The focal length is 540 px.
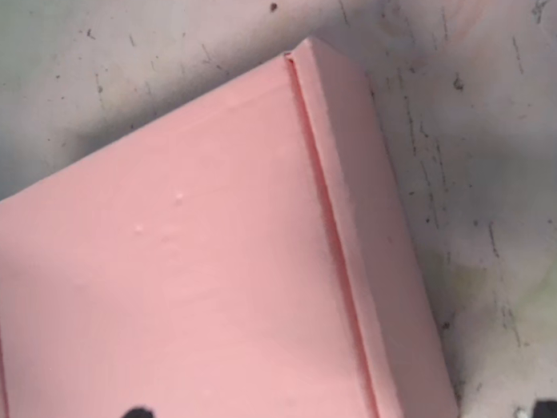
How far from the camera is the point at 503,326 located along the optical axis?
0.152m

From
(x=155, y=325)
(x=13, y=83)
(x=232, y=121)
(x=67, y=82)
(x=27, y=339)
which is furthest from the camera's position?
(x=13, y=83)

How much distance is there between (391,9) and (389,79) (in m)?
0.022

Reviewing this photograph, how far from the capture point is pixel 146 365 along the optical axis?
17.6 cm

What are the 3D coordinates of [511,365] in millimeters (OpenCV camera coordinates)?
(66, 40, 152)

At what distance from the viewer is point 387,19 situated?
0.546ft

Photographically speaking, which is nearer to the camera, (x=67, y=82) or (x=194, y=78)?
(x=194, y=78)

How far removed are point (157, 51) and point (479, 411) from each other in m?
0.171

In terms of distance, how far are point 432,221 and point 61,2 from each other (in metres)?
0.205

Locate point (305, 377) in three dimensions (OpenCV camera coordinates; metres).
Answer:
(0.008, 0.039, 0.144)

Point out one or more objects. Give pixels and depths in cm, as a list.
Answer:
- lid [211,287]: 16.0 cm

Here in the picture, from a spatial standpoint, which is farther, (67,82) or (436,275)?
(67,82)

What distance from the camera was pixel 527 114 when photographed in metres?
0.144

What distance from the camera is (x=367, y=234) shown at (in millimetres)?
139

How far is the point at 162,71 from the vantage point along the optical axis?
0.738 ft

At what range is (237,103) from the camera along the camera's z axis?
15.2 cm

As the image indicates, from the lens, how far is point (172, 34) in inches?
8.69

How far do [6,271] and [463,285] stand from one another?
163 mm
